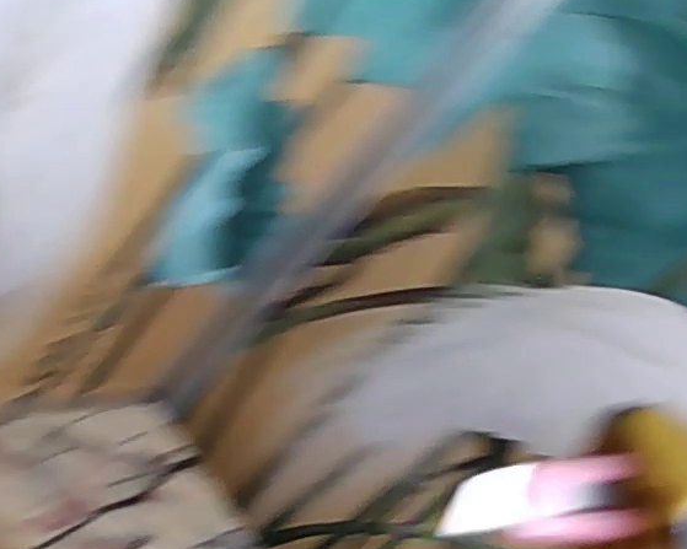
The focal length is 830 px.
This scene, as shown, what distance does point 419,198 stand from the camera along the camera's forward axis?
0.858m

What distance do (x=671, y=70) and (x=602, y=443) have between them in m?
0.600

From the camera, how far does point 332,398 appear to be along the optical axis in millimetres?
881

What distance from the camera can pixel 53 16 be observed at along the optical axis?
49.3 cm

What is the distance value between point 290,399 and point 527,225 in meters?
0.323

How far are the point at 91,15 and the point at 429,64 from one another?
1.332 feet

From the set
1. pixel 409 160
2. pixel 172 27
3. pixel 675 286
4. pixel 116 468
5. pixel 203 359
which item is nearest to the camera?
pixel 172 27

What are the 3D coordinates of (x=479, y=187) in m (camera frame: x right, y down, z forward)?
(0.138, -0.091, 0.829)

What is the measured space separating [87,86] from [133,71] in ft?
0.122

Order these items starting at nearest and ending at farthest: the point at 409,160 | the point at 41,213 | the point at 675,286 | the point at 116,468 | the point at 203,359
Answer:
the point at 41,213 → the point at 675,286 → the point at 116,468 → the point at 409,160 → the point at 203,359

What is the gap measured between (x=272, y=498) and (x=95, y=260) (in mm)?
358

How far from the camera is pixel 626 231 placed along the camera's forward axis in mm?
757

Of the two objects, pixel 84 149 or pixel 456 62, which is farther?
pixel 456 62

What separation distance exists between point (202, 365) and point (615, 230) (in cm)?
48.6

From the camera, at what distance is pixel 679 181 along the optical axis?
73.6cm

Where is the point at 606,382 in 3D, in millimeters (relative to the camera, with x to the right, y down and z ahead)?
(251, 98, 752)

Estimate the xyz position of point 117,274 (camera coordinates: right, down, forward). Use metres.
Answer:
(-0.210, -0.003, 0.748)

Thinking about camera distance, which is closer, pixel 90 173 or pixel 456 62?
pixel 90 173

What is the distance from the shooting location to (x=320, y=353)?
89.5 cm

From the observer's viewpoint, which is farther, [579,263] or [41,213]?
[579,263]

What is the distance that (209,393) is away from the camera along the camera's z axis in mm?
954

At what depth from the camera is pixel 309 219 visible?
0.888 meters

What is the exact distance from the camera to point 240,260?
34.71 inches
